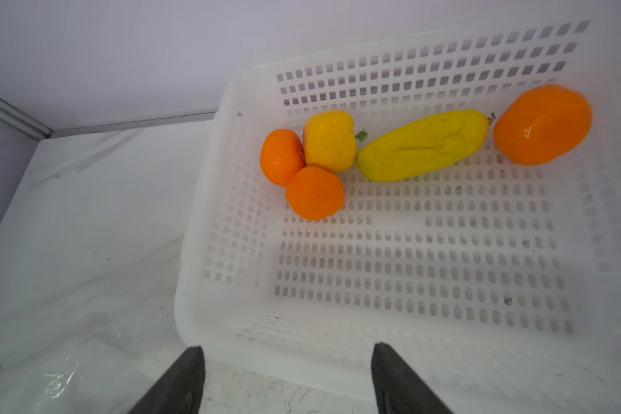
1. If a spotlight crossed the photo starting at the right edge, would it light the white basket near 199,238 after or before lighting the centre?
after
2. Compared with panning left, does panning the camera right carry less or more chance of the white basket near 199,238 blocking the middle of the view?
less
